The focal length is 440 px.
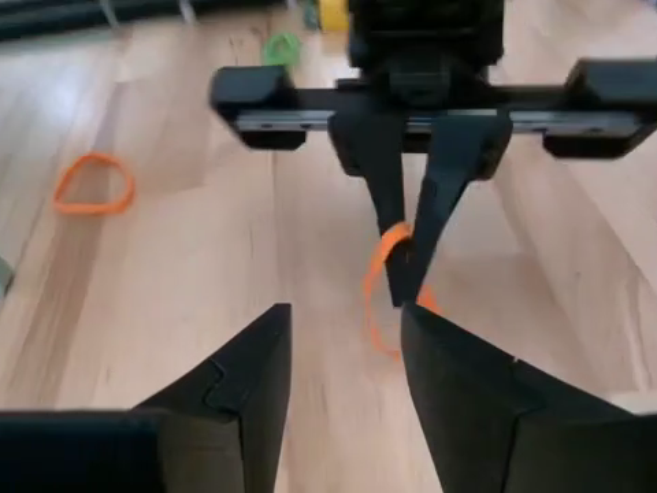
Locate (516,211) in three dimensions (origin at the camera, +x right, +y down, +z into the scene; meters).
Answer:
(0.108, -0.020, 0.259)

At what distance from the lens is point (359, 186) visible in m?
0.281

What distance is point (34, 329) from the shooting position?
0.234m

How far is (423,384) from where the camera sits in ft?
0.292

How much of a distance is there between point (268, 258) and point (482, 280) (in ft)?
0.380

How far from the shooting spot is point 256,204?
0.278 metres

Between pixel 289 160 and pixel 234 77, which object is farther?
pixel 289 160

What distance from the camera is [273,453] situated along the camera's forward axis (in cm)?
8.1

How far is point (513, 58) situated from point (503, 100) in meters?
0.216

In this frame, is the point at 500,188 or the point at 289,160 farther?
the point at 289,160

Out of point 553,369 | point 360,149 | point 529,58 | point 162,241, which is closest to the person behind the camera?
point 360,149

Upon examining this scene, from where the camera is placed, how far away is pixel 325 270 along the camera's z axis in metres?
0.244

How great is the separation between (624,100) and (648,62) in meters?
0.016

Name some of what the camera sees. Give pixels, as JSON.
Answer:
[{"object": "thin orange rubber band", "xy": [388, 285]}]

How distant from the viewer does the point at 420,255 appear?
177 millimetres

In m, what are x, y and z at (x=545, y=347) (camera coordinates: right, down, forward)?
(0.100, 0.046, 0.207)

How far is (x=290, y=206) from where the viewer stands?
0.275 meters

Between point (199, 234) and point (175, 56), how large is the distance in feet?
0.744
